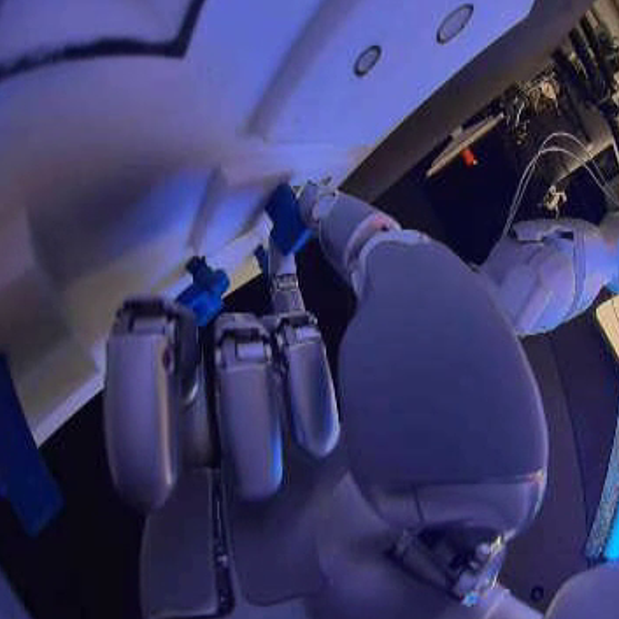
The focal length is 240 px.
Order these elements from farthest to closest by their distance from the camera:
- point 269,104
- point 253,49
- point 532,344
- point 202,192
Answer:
point 532,344
point 202,192
point 269,104
point 253,49

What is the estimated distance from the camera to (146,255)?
0.301ft

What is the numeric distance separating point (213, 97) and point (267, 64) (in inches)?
0.68

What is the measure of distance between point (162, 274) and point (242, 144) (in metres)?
0.077

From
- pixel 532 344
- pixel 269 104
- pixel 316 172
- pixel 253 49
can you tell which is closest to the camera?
pixel 253 49

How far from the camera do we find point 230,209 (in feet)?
0.340

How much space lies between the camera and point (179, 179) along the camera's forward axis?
7.2 centimetres

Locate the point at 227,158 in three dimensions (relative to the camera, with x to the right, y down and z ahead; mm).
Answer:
(-32, -45, 80)

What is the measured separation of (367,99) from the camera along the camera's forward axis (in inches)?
3.58

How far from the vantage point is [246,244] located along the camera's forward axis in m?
0.188

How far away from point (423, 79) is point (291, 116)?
0.091 metres

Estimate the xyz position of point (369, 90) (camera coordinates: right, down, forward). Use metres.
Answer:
(0.024, -0.078, 0.084)

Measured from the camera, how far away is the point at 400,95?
0.343ft

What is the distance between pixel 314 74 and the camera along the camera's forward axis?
0.196 feet

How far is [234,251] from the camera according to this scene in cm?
18.3

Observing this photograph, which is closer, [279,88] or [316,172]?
[279,88]

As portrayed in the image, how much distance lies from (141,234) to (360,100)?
0.103 m

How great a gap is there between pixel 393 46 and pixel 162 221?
0.345 ft

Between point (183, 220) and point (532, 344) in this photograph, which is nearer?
point (183, 220)

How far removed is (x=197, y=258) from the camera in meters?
0.136

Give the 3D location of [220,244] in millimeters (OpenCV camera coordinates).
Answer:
(-51, -29, 128)

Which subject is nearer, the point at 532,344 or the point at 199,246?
the point at 199,246

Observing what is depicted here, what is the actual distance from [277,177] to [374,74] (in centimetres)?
6.1
